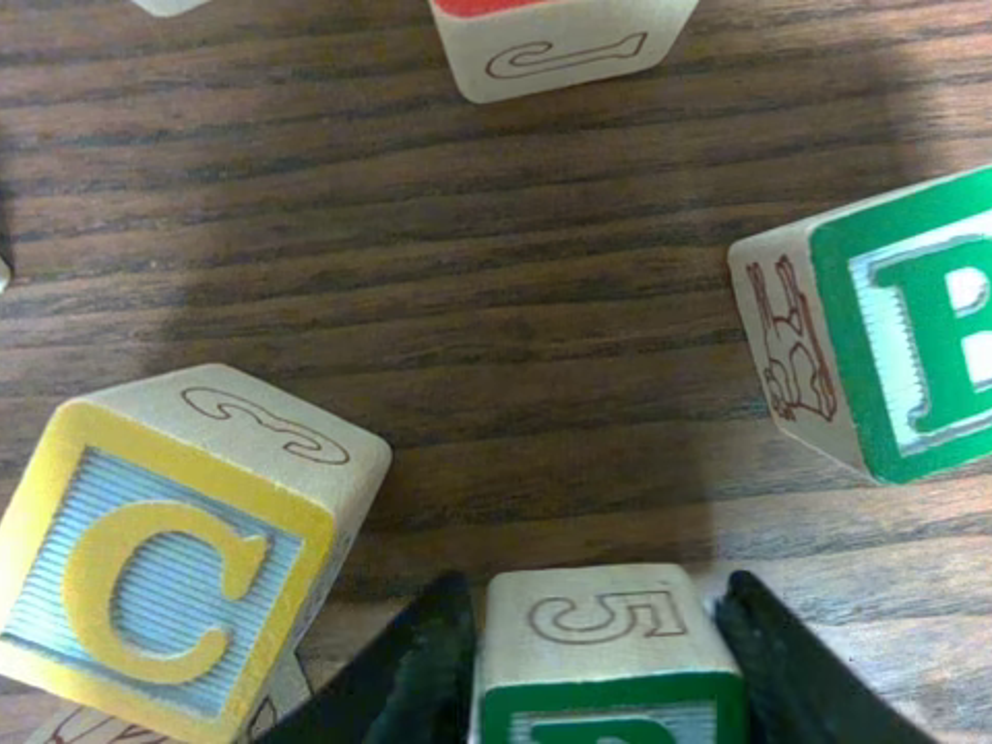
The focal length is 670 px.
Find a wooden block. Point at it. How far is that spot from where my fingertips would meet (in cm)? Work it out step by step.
Where the fingertips would meet: pixel (583, 610), depth ≈ 9.5 cm
Wooden block: pixel (606, 645), depth ≈ 7.7 cm
Ahead = object depth - fingertip depth = 7.7 - 9.5 = -1.8 cm
Right of the fingertips ≈ 0.3 cm
Down from the fingertips ≈ -0.2 cm
Distance = √(ahead² + right² + down²) = √((-1.8)² + 0.3² + (-0.2)²) = 1.8 cm
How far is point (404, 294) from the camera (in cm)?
9.5
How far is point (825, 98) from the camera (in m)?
0.097
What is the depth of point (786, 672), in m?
0.066
